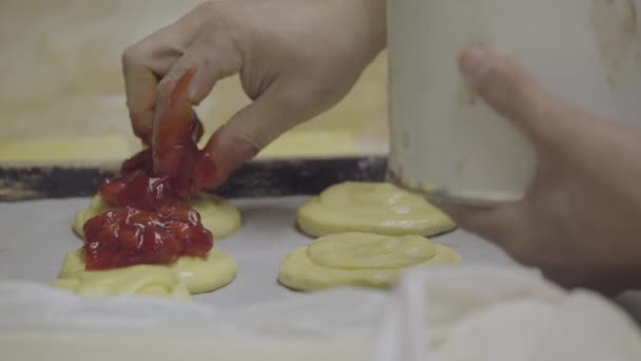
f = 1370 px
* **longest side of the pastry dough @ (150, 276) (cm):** 10
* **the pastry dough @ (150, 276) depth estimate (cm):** 74
